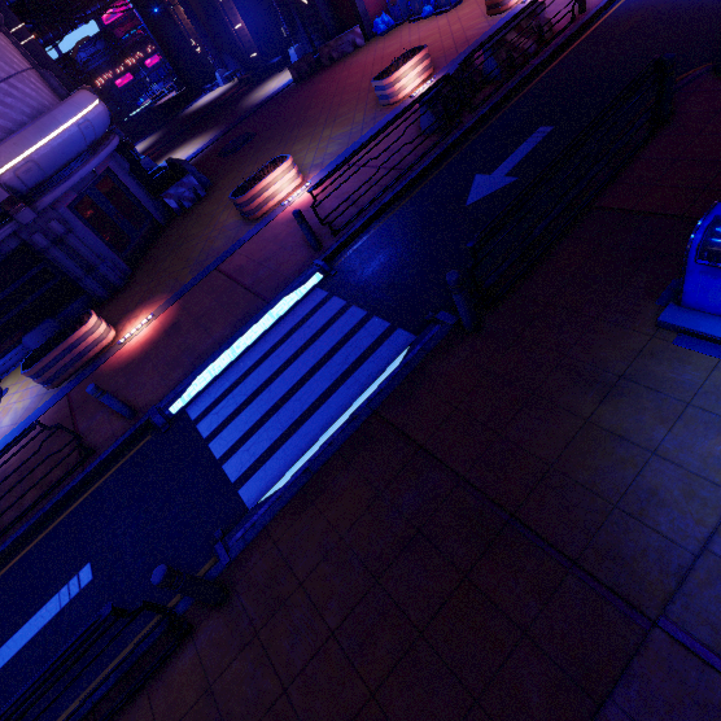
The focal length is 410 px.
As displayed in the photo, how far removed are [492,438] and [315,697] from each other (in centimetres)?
329

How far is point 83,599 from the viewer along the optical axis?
259 inches

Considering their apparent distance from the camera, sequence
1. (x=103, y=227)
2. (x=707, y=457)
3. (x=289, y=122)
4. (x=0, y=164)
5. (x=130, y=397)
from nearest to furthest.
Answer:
1. (x=707, y=457)
2. (x=130, y=397)
3. (x=0, y=164)
4. (x=103, y=227)
5. (x=289, y=122)

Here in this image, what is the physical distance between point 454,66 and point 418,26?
447 inches

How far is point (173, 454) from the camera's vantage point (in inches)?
309

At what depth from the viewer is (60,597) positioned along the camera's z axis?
22.4ft

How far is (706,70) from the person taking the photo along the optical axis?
7.82 meters

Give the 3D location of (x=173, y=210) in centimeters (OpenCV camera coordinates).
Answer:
(-749, -602, 1678)

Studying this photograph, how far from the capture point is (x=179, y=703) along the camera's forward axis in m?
4.73

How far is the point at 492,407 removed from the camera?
5326 millimetres

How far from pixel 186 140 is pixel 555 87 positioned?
23727 millimetres

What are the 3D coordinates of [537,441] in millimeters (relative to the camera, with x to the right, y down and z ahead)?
(2068, 941, 4796)

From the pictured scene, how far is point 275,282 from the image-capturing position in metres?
9.90

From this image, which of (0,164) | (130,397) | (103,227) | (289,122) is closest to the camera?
(130,397)

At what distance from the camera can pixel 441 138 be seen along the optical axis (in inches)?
424

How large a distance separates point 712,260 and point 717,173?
309 centimetres

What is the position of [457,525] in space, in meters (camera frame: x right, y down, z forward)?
(1.08, 1.84, 4.61)

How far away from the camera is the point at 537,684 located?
138 inches

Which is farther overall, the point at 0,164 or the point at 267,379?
the point at 0,164

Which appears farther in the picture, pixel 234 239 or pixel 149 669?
pixel 234 239

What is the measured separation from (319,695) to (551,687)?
2215 mm

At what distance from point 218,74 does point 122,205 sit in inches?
1047

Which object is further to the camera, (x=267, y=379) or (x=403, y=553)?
(x=267, y=379)
